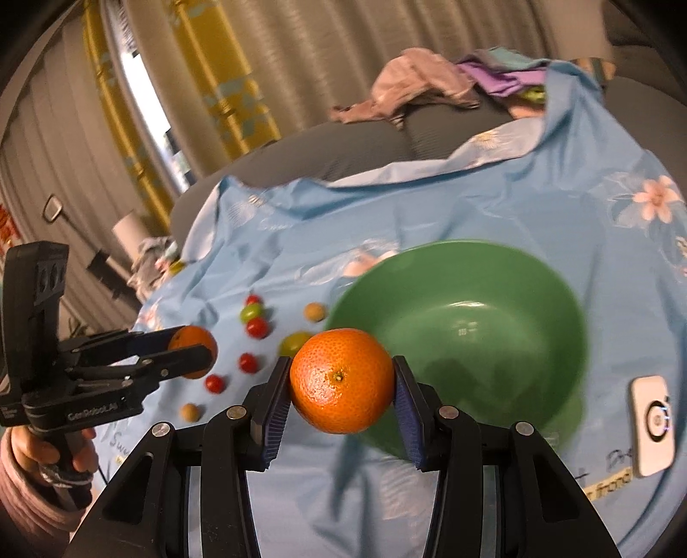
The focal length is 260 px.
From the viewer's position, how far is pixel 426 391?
0.09m

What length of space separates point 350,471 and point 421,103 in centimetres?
69.7

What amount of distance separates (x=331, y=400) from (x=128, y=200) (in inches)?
62.13

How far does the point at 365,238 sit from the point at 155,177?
115.4 centimetres

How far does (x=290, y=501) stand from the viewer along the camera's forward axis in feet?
0.54

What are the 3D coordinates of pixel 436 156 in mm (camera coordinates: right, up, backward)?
(214, 313, -514)

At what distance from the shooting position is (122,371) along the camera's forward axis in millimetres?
107

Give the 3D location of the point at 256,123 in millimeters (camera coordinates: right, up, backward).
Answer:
(-353, 705, -884)

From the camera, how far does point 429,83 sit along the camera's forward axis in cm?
41.8

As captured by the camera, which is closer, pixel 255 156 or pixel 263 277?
pixel 263 277

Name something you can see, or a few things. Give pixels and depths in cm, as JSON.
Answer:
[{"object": "bowl", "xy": [558, 274], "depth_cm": 16.1}]

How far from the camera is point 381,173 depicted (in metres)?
0.54

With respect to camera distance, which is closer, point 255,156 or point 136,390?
point 136,390

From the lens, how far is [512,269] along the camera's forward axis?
209 millimetres

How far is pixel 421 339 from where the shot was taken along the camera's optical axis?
0.26 m

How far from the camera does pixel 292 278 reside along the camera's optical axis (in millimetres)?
390

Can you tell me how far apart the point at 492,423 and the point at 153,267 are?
0.97m

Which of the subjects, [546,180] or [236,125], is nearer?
[546,180]
